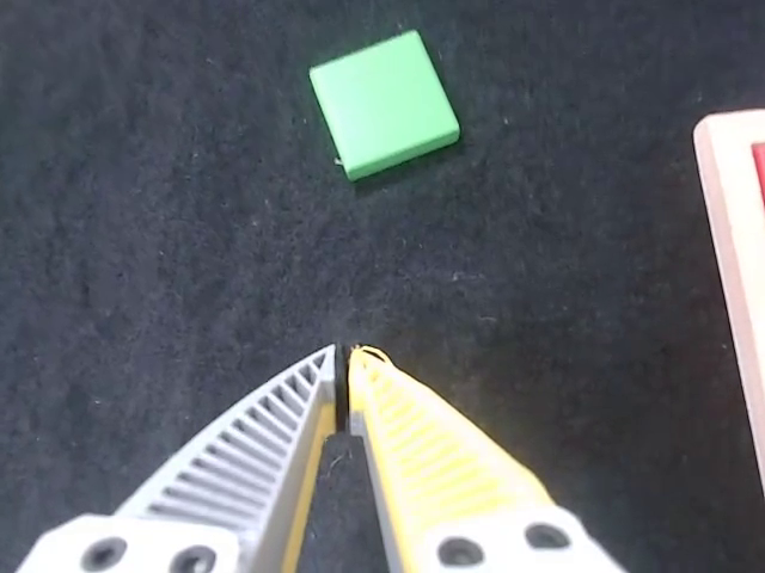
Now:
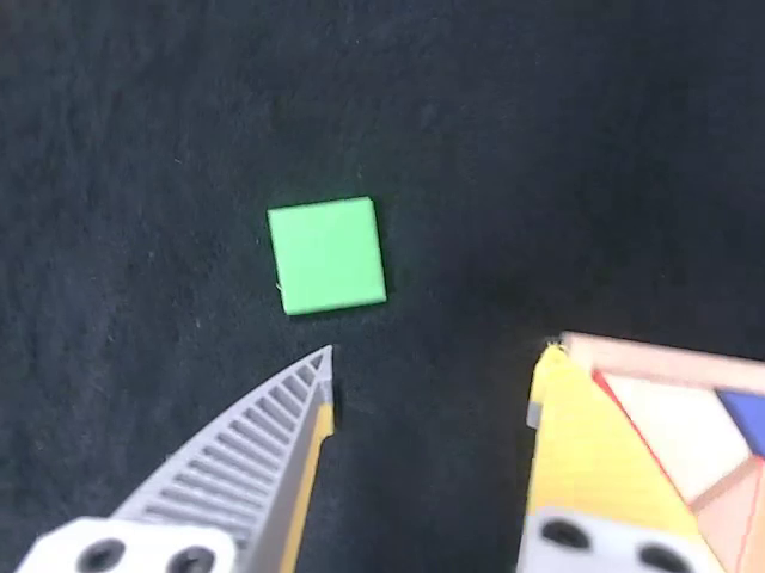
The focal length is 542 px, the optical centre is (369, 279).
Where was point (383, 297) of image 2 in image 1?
[456, 129]
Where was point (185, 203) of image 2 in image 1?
[224, 98]
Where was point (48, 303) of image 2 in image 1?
[96, 230]
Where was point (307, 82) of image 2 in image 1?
out of view
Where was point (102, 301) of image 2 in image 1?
[150, 216]
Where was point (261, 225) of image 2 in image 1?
[304, 101]
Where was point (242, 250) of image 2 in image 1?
[289, 131]
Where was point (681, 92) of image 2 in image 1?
out of view
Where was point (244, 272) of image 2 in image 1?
[295, 154]
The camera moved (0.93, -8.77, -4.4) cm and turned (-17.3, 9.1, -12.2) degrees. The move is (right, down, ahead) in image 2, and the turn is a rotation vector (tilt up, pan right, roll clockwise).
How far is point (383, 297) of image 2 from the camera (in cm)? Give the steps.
Same point in image 1: (456, 129)
Lens distortion: small
Without the rotation = (456, 129) rotated by (17.3, -9.1, 12.2) degrees = (427, -47)
Disparity in y = -47 − 297 = -344 px
Pixels from centre = -47 − 279 = -326 px
Depth = (focal length × move down − pixels from centre × move ahead) / disparity = (542 × (-8.77) − (-326) × (-4.4)) / (-344) = (-4753.34 − 1434.4) / (-344) = -6187.74 / (-344) = 18.0 cm
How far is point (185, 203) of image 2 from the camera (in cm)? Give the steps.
Same point in image 1: (224, 98)
Lens distortion: small
Without the rotation = (224, 98) rotated by (17.3, -9.1, 12.2) degrees = (163, -176)
Disparity in y = -176 − 203 = -379 px
Pixels from centre = -176 − 279 = -455 px
Depth = (focal length × move down − pixels from centre × move ahead) / disparity = (542 × (-8.77) − (-455) × (-4.4)) / (-379) = (-4753.34 − 2002) / (-379) = -6755.34 / (-379) = 17.8 cm
